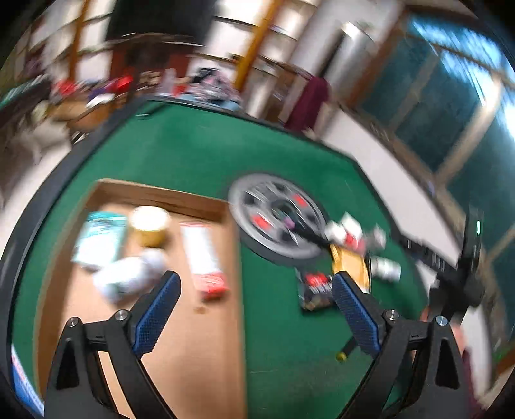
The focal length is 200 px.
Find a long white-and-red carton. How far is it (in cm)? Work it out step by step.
Position in the image: (204, 258)
Endpoints: (188, 264), (217, 256)
Span in the image = √((217 − 188)² + (264 − 256)²) = 30 px
Physical span ≈ 3.4 cm
Depth = focal length × physical span ÷ span in the image = 200 × 3.4 ÷ 30 = 22.7 cm
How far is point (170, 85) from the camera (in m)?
1.390
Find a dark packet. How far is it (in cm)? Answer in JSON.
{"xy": [314, 287], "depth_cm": 24.5}
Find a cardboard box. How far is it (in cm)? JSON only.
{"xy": [160, 193], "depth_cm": 25.1}
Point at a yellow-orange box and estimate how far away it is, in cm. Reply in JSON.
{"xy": [349, 264], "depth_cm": 30.1}
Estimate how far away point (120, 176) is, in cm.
27.5
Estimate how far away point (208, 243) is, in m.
0.227
